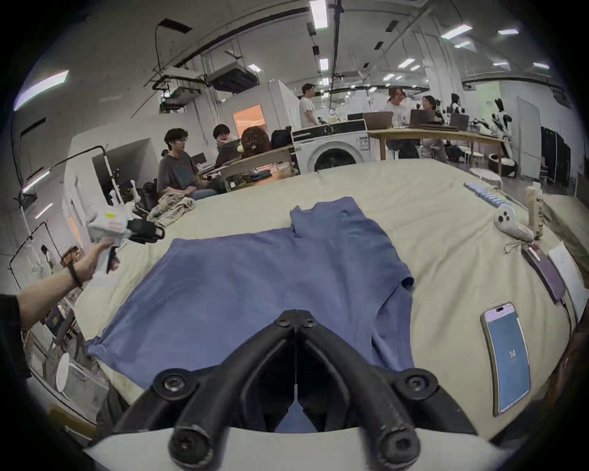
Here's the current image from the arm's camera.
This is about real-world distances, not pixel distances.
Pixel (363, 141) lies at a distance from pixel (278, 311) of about 135 centimetres.
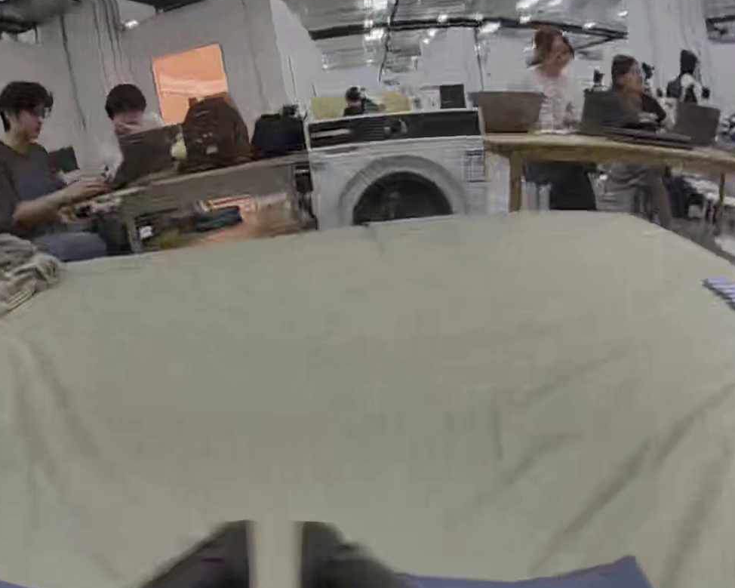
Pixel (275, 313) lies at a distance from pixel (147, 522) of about 37 centimetres.
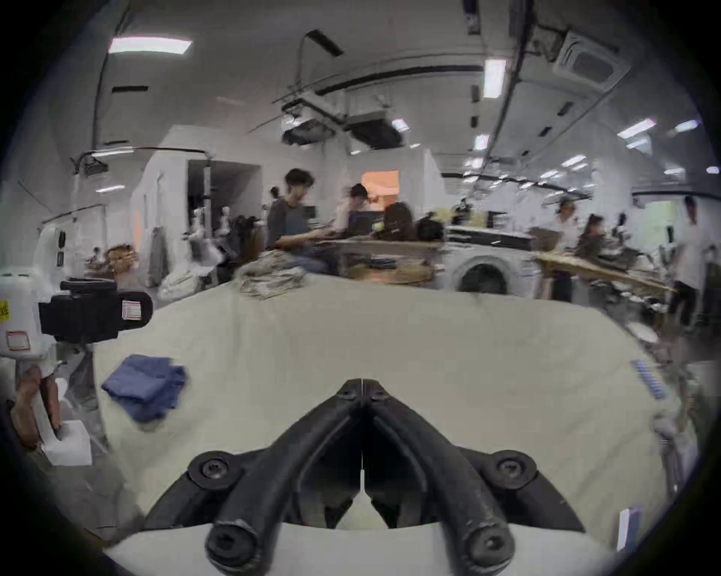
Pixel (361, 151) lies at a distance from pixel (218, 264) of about 542 centimetres.
